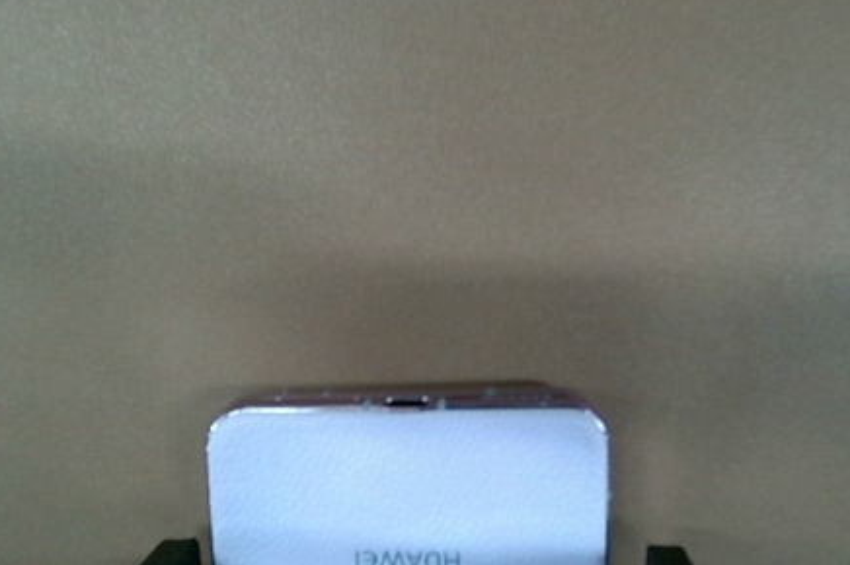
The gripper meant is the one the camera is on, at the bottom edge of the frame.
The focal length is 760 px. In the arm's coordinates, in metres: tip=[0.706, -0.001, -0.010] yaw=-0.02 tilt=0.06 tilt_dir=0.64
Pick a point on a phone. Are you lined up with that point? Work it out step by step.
Phone: pixel (408, 534)
Where the gripper would land: (430, 563)
Offset right in the image ≈ -0.003 m
Offset up in the image ≈ 0.016 m
Image right, in the arm's axes = (cos(yaw), sin(yaw)) = (cos(-0.02), sin(-0.02)) = (1.000, -0.020)
Image up, in the arm's axes = (-sin(yaw), cos(yaw)) = (0.020, 1.000)
Move = offset right × image right + offset up × image up = -0.003 × (1.000, -0.020) + 0.016 × (0.020, 1.000) = (-0.003, 0.016) m
Goal = tip + move = (0.706, -0.001) + (-0.003, 0.016) = (0.703, 0.015) m
Distance to move = √((-0.003)² + 0.016²) = 0.016 m
Lined up (within 0.02 m)? 0.016 < 0.02, so yes
